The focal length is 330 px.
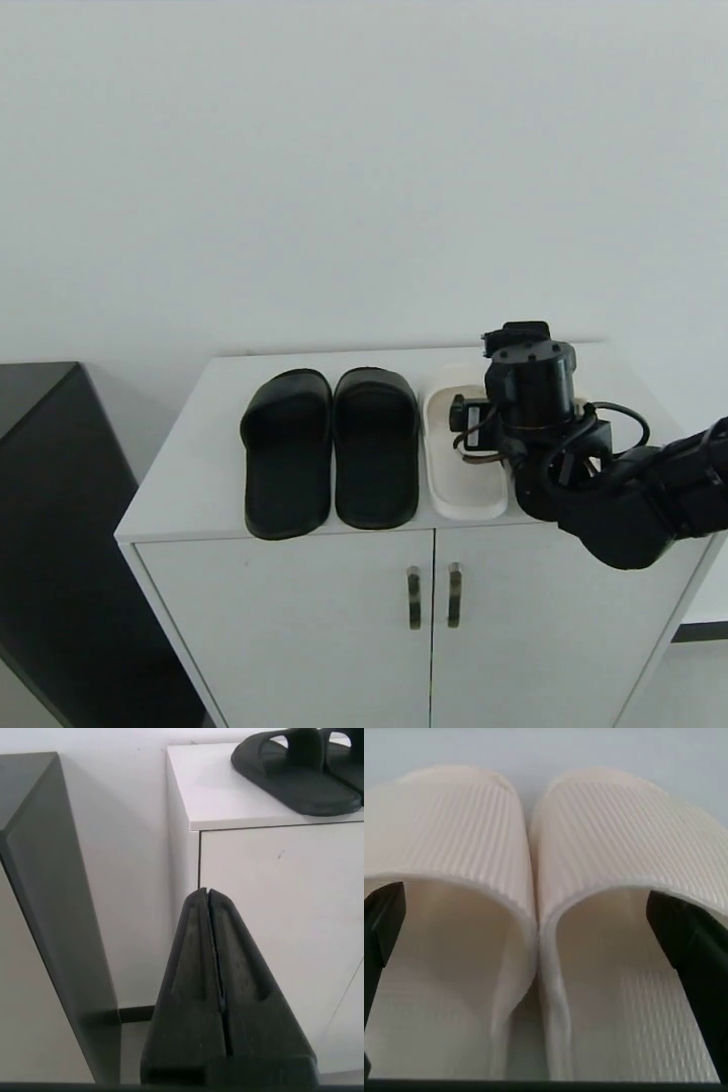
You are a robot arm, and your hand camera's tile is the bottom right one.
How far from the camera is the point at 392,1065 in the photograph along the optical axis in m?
0.136

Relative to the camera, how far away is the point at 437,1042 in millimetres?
142

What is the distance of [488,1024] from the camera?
150 mm

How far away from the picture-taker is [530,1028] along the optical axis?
15.5cm

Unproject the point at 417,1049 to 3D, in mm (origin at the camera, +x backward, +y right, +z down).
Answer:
(-139, -57, 62)

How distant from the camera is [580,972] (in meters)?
0.155

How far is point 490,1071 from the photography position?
0.473ft

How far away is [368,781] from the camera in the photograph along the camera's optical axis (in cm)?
15.7

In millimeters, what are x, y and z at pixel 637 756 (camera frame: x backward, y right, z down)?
(-178, 47, -81)

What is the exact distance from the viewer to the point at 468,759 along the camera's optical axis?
165 mm

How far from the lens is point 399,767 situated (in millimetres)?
159

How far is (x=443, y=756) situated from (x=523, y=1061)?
0.155 meters

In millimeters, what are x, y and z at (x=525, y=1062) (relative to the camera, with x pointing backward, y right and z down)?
(-152, -10, 70)
